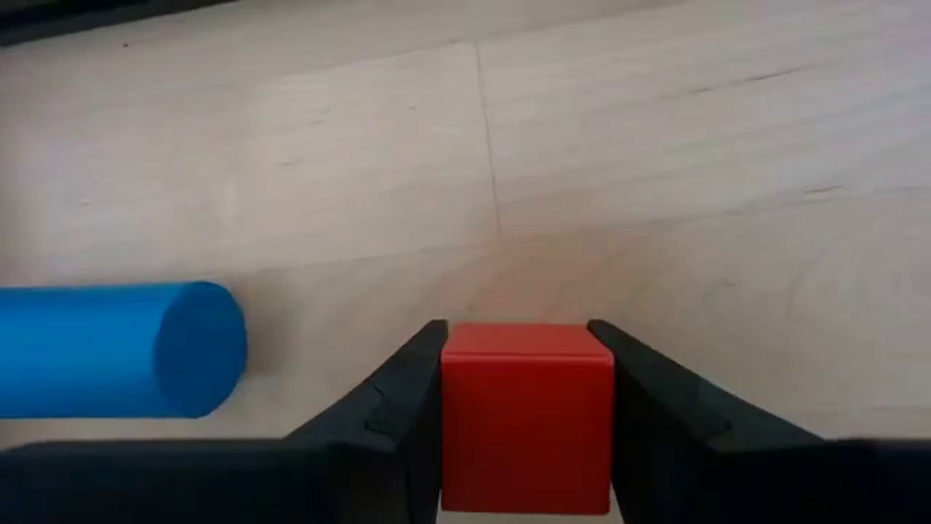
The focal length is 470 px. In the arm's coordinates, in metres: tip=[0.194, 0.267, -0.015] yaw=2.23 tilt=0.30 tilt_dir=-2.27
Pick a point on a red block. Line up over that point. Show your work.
Red block: pixel (525, 415)
Where the gripper would land: (512, 349)
Offset right in the image: about 0.001 m
Offset up in the image: about -0.002 m
Image right, in the arm's axes = (cos(yaw), sin(yaw)) = (cos(2.23), sin(2.23)) = (-0.612, 0.790)
Image up, in the arm's axes = (-sin(yaw), cos(yaw)) = (-0.790, -0.612)
Move = offset right * image right + offset up * image up = 0.001 * (-0.612, 0.790) + (-0.002) * (-0.790, -0.612) = (0.001, 0.002) m
Goal = tip + move = (0.194, 0.267) + (0.001, 0.002) = (0.195, 0.269) m
Length of the move = sqrt(0.001^2 + 0.002^2) = 0.002 m
Lined up before the move (within 0.02 m)? 0.002 < 0.02, so yes
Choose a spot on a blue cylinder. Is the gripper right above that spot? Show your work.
Blue cylinder: pixel (118, 350)
Where the gripper would land: (512, 349)
Offset right in the image: about -0.069 m
Offset up in the image: about 0.007 m
Image right, in the arm's axes = (cos(yaw), sin(yaw)) = (cos(2.23), sin(2.23)) = (-0.612, 0.790)
Image up, in the arm's axes = (-sin(yaw), cos(yaw)) = (-0.790, -0.612)
Move = offset right * image right + offset up * image up = -0.069 * (-0.612, 0.790) + 0.007 * (-0.790, -0.612) = (0.037, -0.059) m
Goal = tip + move = (0.194, 0.267) + (0.037, -0.059) = (0.231, 0.208) m
Length of the move = sqrt(0.037^2 + (-0.059)^2) = 0.070 m
Lined up (within 0.02 m)? 0.070 >= 0.02, so no
